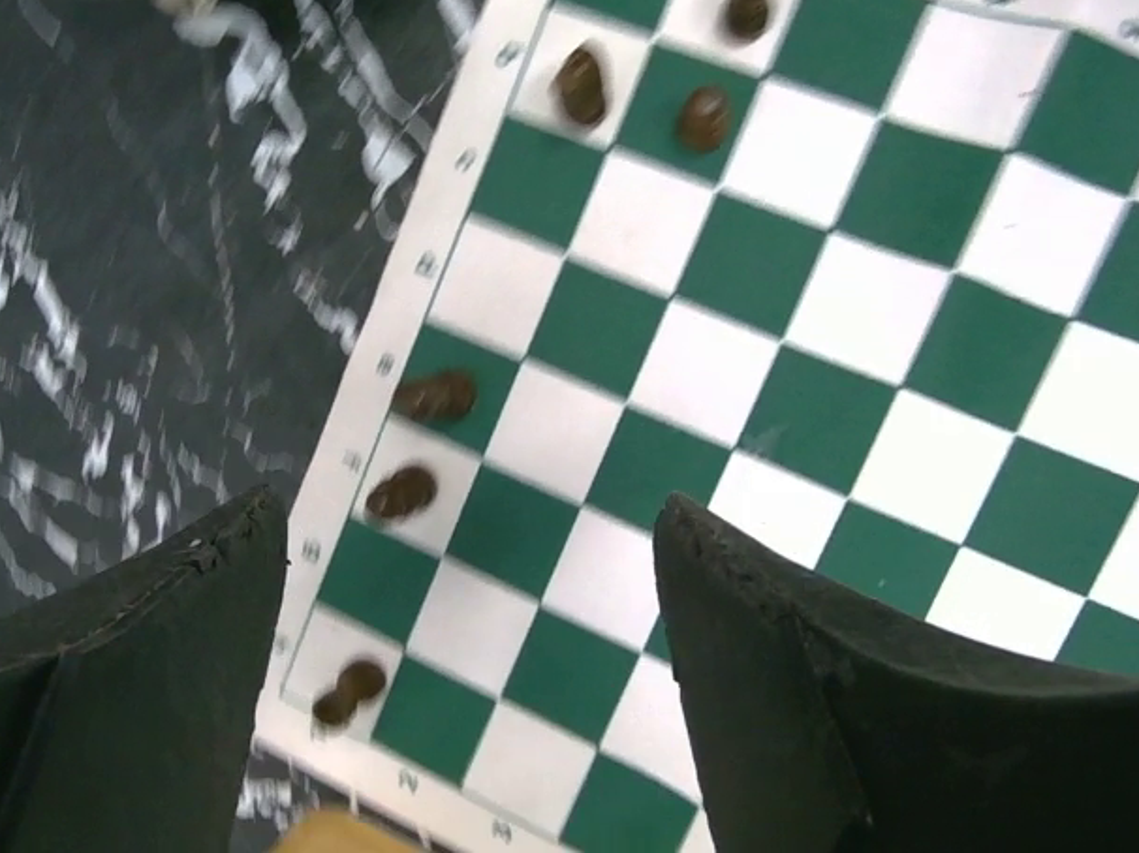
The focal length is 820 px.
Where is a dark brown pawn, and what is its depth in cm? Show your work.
Pixel: (436, 397)
Endpoints: (393, 399), (475, 393)
Size in the image = sqrt((475 - 393)**2 + (399 - 393)**2) = 82 px
Physical size ~ 2.8 cm
Distance from the camera = focal length * physical size / size in the image = 820 * 2.8 / 82 = 28.0 cm
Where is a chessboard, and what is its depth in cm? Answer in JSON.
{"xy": [841, 269], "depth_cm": 24.9}
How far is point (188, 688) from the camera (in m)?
0.10
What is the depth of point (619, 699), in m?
0.27
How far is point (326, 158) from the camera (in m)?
0.29
